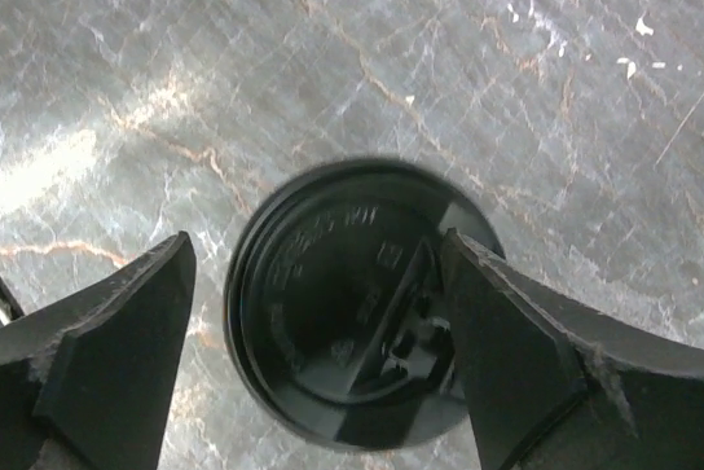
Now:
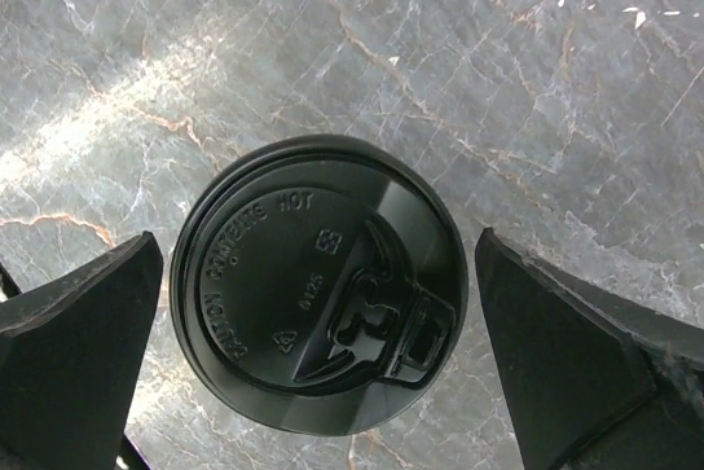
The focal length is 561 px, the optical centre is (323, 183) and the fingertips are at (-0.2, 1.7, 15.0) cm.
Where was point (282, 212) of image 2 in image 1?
[347, 225]
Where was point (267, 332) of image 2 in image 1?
[326, 343]
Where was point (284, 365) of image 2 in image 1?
[340, 378]
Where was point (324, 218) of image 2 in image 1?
[387, 232]
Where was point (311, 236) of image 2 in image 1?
[373, 249]
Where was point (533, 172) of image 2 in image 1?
[539, 209]
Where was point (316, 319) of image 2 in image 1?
[372, 332]
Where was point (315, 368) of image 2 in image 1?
[369, 382]
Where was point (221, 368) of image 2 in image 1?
[280, 379]
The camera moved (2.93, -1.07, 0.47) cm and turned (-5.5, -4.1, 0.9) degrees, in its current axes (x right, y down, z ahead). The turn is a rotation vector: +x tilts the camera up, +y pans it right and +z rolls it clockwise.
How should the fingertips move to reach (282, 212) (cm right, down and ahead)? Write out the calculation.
Same point in image 1: (347, 225)
Lens distortion: small
Corrected for the turn = (347, 225) rotated by (5.5, 4.1, -0.9) degrees = (388, 170)
Disparity in x = 388 - 282 = 106 px
Pixels from centre = 388 - 323 = 65 px
Depth = (focal length * move right - pixels from centre * move ahead) / disparity = (561 * 2.93 - 65 * 0.47) / 106 = (1643.73 - 30.55) / 106 = 1613.18 / 106 = 15.2 cm
Right of the camera = (x - centre x) * depth / focal length = (282 - 323) * 15.2 / 561 = -1.1 cm
Down from the camera = (y - centre y) * depth / focal length = (212 - 183) * 15.2 / 561 = 0.8 cm
Offset = (right, down, depth) - fingertips = (-1.1, 0.8, 15.2) - (-0.2, 1.7, 15.0) = (-0.9, -0.9, 0.2) cm
Between the fingers? maybe
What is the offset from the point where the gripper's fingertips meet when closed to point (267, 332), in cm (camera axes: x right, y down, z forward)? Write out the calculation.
Same point in image 1: (326, 343)
Lens distortion: small
Corrected for the turn = (326, 343) rotated by (5.5, 4.1, -0.9) degrees = (368, 286)
Disparity in x = 368 - 267 = 101 px
Pixels from centre = 368 - 323 = 45 px
Depth = (focal length * move right - pixels from centre * move ahead) / disparity = (561 * 2.93 - 45 * 0.47) / 101 = (1643.73 - 21.15) / 101 = 1622.58 / 101 = 16.1 cm
Right of the camera = (x - centre x) * depth / focal length = (267 - 323) * 16.1 / 561 = -1.6 cm
Down from the camera = (y - centre y) * depth / focal length = (332 - 183) * 16.1 / 561 = 4.3 cm
Offset = (right, down, depth) - fingertips = (-1.6, 4.3, 16.1) - (-0.2, 1.7, 15.0) = (-1.4, 2.6, 1.1) cm
Between the fingers? no
